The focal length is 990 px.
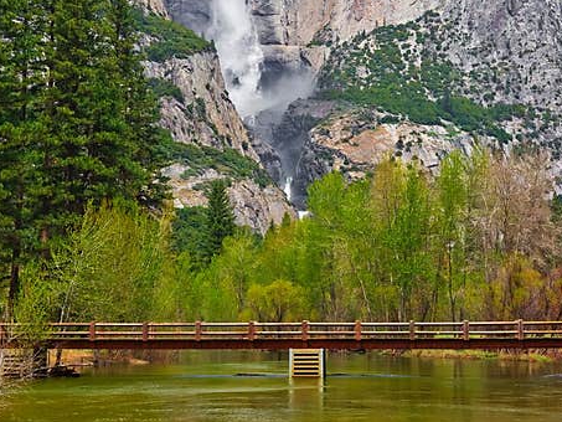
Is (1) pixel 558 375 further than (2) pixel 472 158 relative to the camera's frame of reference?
No

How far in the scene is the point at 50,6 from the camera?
54.1 m

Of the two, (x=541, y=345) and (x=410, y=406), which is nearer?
(x=410, y=406)

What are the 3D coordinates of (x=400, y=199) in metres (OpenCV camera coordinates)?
(8.48, -0.84, 70.33)

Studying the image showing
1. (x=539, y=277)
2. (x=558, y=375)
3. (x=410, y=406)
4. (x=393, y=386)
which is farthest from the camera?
(x=539, y=277)

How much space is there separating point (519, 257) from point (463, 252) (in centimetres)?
470

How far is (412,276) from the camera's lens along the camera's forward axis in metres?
68.1

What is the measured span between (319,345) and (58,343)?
11.8 metres

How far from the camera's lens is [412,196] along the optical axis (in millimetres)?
68538

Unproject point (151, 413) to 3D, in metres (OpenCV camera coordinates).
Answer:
(-4.13, 6.49, 32.41)

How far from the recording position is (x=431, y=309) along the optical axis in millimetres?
70583

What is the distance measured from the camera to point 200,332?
4601 cm

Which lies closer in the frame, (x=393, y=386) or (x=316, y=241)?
(x=393, y=386)

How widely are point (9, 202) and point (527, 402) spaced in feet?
88.0

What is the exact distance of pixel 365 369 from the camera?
5775 centimetres

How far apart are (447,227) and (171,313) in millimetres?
20719

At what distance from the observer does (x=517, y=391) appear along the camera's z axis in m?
41.7

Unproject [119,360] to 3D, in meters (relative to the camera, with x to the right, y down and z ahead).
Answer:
(-10.31, 9.55, 64.62)

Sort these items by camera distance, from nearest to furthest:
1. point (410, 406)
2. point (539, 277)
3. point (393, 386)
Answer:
point (410, 406) < point (393, 386) < point (539, 277)

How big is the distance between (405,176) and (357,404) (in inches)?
1494

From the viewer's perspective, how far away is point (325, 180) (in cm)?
7534

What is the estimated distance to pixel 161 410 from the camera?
33.6 meters

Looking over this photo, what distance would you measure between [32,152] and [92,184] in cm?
549
